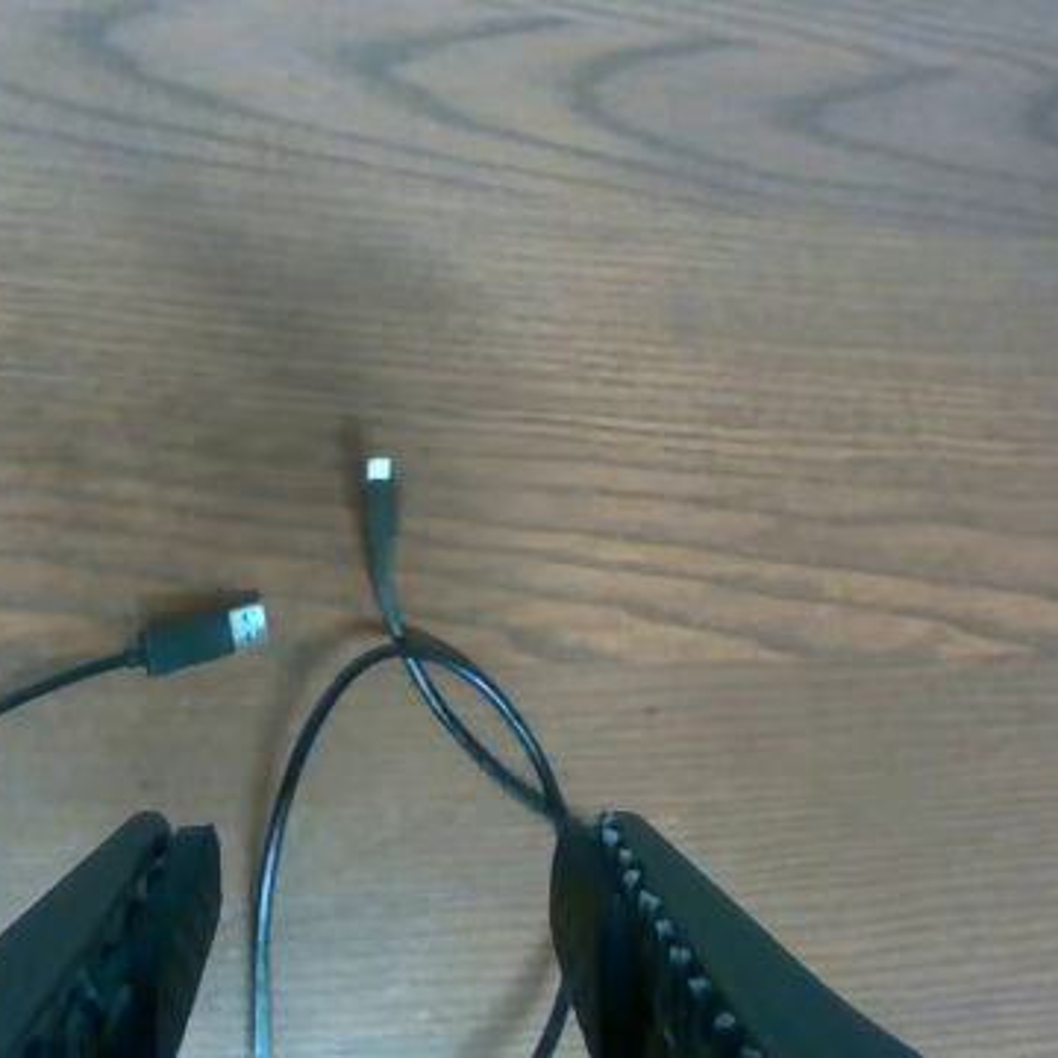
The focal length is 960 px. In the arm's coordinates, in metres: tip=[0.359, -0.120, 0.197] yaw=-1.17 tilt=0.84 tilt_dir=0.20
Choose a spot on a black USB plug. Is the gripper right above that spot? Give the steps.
Black USB plug: pixel (189, 642)
Going straight down, the gripper lands at: (236, 880)
Offset right in the picture ≈ -0.019 m
Offset up in the picture ≈ 0.070 m
Picture right, in the arm's axes = (cos(yaw), sin(yaw)) = (cos(-1.17), sin(-1.17)) = (0.390, -0.921)
Picture up, in the arm's axes = (-sin(yaw), cos(yaw)) = (0.921, 0.390)
Move = offset right × picture right + offset up × picture up = -0.019 × (0.390, -0.921) + 0.070 × (0.921, 0.390) = (0.057, 0.045) m
Target = tip + move = (0.359, -0.120) + (0.057, 0.045) = (0.416, -0.075) m
Distance to move = √(0.057² + 0.045²) = 0.073 m
Lined up (within 0.02 m)? 0.073 ≥ 0.02, so no
